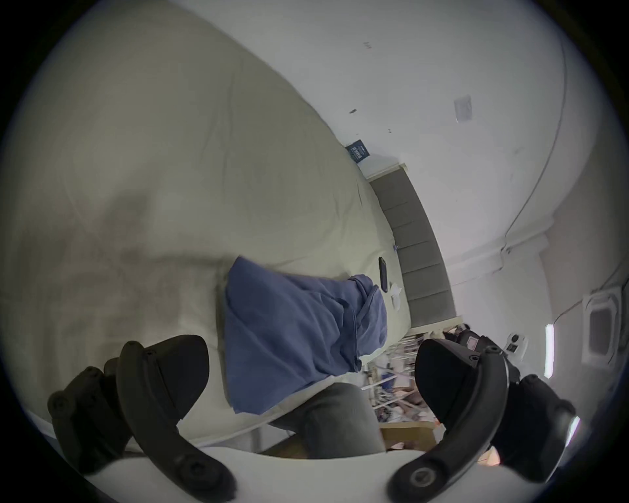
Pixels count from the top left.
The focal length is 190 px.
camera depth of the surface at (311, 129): 58 cm
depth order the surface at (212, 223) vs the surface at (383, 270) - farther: The surface at (383, 270)
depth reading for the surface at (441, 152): 118 cm
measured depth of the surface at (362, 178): 112 cm
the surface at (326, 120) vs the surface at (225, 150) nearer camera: The surface at (225, 150)
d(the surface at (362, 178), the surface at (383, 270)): 67 cm
